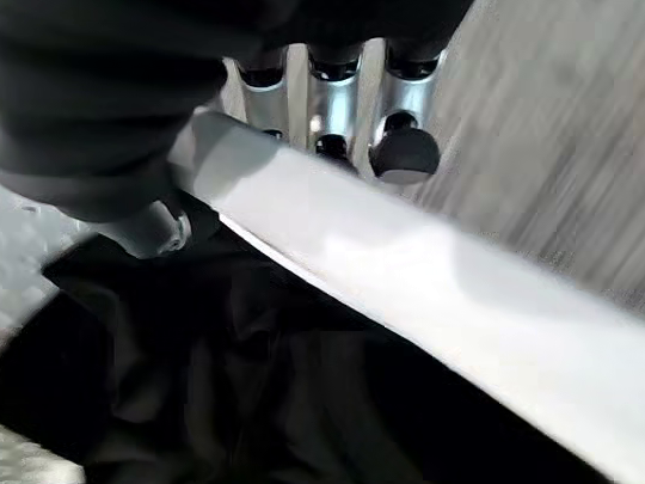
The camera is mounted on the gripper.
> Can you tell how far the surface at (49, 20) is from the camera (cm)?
Depth: 3.8cm.
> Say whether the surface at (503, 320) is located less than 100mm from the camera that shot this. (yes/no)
Yes
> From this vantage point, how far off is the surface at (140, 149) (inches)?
That's 2.3in.
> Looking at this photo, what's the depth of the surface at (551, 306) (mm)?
The depth is 66mm.
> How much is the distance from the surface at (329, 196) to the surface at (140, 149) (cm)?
They're about 3.8cm apart.
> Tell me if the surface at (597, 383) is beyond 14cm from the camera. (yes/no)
No
